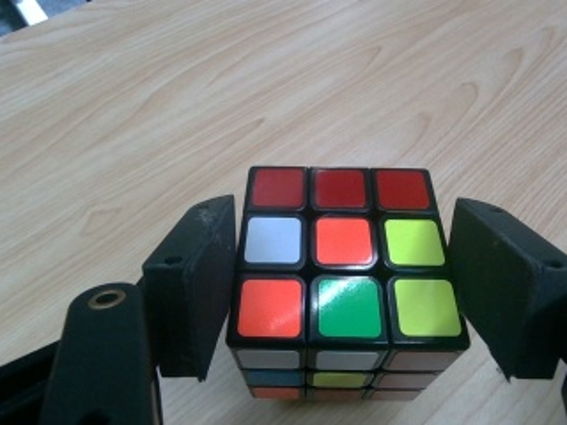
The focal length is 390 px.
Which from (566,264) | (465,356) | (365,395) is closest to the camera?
(566,264)

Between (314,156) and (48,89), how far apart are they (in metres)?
0.18

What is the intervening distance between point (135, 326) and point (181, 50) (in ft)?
0.80

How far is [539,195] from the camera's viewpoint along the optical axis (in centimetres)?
18.4

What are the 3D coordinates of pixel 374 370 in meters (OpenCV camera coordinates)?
(0.023, 0.040, 0.095)

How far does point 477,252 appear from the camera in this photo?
0.281ft

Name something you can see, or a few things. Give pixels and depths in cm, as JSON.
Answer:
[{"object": "wooden table", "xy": [110, 114], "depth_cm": 23.8}]

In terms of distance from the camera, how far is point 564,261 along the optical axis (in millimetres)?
68

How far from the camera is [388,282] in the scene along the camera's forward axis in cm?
9.3

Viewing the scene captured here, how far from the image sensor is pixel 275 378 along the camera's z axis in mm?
101

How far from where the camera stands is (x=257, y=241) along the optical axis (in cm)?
10.1

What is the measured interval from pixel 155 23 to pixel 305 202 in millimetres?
239

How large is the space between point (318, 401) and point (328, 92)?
6.68 inches

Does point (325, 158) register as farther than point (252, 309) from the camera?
Yes

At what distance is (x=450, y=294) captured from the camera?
9.1cm

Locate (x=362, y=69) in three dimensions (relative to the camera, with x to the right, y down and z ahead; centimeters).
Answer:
(5.0, -9.1, 24.1)

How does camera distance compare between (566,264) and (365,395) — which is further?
(365,395)

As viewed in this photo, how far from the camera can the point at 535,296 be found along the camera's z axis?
67mm
